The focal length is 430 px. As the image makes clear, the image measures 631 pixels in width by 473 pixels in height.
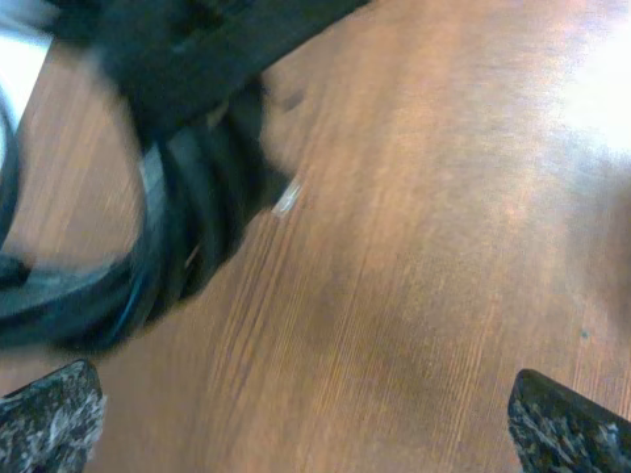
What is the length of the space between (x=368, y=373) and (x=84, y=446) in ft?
0.90

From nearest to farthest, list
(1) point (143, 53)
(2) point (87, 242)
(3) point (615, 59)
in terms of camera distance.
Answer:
(1) point (143, 53) → (3) point (615, 59) → (2) point (87, 242)

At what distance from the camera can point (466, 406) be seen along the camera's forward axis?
1.020 ft

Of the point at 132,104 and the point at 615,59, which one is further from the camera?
the point at 615,59

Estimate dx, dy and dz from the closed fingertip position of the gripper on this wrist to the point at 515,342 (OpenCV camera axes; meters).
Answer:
(0.147, 0.043, 0.214)

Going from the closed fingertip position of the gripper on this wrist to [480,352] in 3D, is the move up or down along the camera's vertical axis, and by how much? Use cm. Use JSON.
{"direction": "down", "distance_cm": 5.2}

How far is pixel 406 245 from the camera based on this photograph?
1.150 ft

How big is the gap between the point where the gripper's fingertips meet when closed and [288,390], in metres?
0.28

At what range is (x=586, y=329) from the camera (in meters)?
0.30

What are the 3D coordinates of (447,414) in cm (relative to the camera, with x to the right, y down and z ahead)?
(9.7, 13.2, 31.4)

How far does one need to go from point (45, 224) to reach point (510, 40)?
0.52 meters

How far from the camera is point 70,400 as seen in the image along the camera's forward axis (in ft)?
0.27

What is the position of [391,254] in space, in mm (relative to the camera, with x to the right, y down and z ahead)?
(62, 15, 353)

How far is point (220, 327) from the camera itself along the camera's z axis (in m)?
0.39

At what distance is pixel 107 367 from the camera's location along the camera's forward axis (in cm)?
42.1

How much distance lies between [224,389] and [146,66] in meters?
0.34

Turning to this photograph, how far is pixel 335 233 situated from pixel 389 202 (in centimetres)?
5.3

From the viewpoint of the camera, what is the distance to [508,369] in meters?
0.31

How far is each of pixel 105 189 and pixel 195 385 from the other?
241 millimetres

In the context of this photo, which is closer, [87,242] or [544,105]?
[544,105]

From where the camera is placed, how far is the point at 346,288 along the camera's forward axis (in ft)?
1.18

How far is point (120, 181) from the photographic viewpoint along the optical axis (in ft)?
1.53

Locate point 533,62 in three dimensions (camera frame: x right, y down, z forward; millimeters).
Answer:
(179, -143, 349)

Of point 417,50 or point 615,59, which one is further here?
point 417,50

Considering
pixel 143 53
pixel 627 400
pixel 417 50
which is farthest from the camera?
pixel 417 50

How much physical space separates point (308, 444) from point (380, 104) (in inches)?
11.70

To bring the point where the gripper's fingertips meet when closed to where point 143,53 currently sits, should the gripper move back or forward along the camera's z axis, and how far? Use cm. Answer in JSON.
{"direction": "back", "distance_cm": 1.9}
